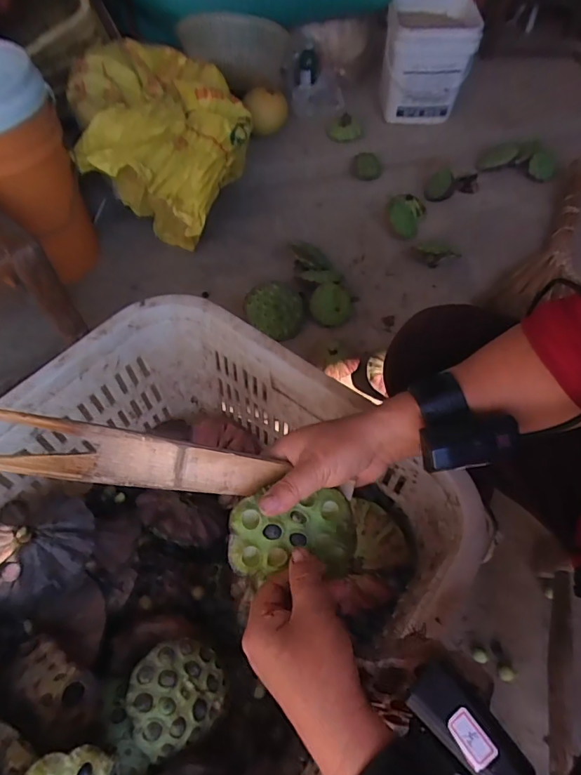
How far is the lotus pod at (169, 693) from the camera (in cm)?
46.5
